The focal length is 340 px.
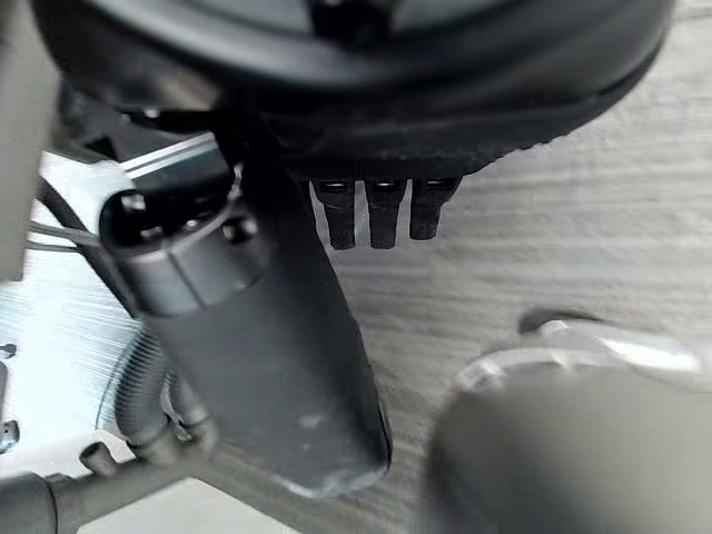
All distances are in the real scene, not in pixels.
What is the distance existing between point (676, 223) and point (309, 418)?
65.4 centimetres

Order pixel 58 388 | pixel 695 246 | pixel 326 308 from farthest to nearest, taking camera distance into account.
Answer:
pixel 58 388 → pixel 695 246 → pixel 326 308

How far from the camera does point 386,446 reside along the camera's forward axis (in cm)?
10.4

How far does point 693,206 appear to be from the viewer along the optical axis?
0.491 metres

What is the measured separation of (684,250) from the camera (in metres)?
0.493

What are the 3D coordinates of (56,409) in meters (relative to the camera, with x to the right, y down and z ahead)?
(-0.921, 0.414, 1.002)

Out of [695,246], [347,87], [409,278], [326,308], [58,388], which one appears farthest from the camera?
[58,388]

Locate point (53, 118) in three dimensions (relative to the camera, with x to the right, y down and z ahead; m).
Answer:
(-0.160, -0.081, 0.172)

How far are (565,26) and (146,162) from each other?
0.213 ft

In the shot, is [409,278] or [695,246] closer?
[695,246]

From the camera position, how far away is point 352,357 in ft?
0.275

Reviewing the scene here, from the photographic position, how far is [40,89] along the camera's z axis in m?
0.164

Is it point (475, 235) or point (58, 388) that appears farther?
point (58, 388)

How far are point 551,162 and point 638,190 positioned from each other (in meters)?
0.136

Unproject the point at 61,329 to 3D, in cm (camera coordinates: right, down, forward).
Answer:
(-92.1, 17.5, 102.7)

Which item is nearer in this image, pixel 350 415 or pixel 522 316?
pixel 350 415

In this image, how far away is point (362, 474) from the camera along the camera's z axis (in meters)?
0.092

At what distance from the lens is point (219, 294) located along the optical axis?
0.057 m

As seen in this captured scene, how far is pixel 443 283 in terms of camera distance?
2.161 feet

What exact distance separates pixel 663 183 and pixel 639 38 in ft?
2.086

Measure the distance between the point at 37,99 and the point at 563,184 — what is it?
25.91 inches

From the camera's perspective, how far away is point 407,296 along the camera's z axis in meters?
0.692
